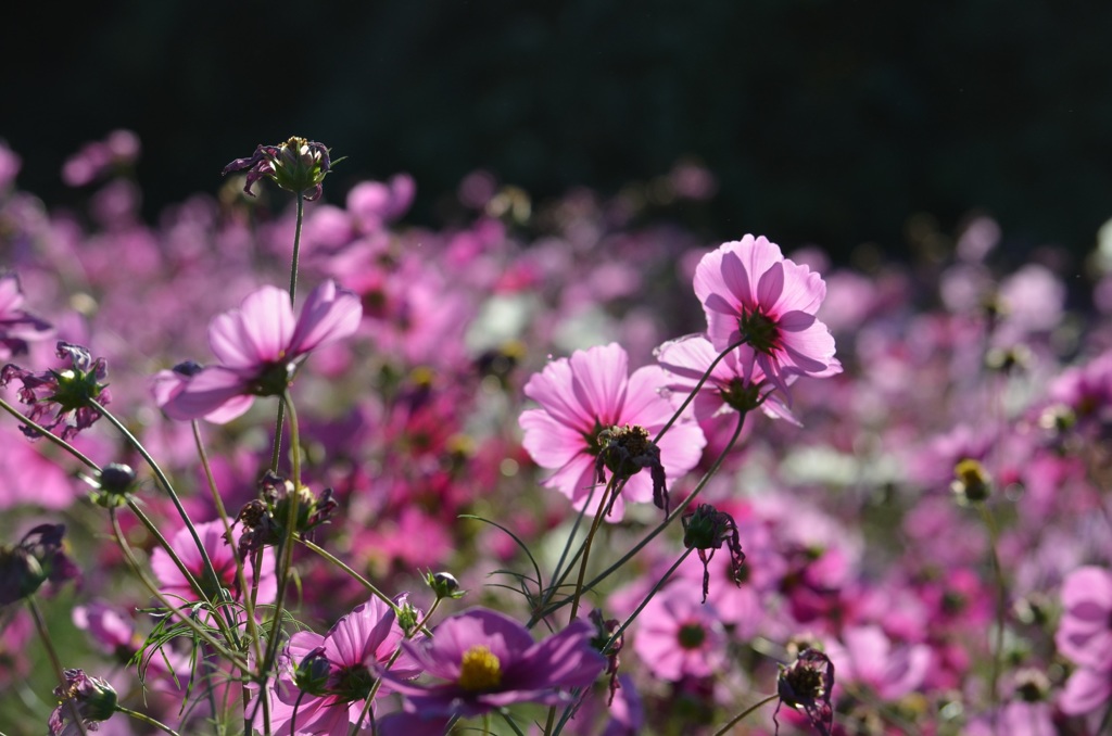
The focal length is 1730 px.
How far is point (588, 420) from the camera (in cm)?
69.3
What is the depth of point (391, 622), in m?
0.607
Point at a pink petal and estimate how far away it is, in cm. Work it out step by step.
Position in the image: (326, 318)
Opposite edges: (288, 356), (353, 292)
Apparent size = √((353 − 288)² + (356 − 292)²) = 91 px
Physical size ≈ 3.0 cm
Depth = focal length × physical size ÷ apparent size = 1730 × 3.0 ÷ 91 = 57.0 cm
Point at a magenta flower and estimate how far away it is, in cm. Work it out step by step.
Position in the image: (496, 665)
Opposite edges: (382, 677), (601, 655)
Apparent size = √((601 − 382)² + (677 − 655)²) = 220 px
Physical size ≈ 7.0 cm
Depth = focal length × physical size ÷ apparent size = 1730 × 7.0 ÷ 220 = 55.0 cm
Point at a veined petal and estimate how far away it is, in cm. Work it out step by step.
Position in the image: (253, 330)
Opposite edges: (219, 358), (288, 303)
Apparent size = √((288 − 219)² + (358 − 303)²) = 88 px
Physical size ≈ 3.0 cm
Depth = focal length × physical size ÷ apparent size = 1730 × 3.0 ÷ 88 = 59.0 cm
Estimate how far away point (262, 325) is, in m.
0.576
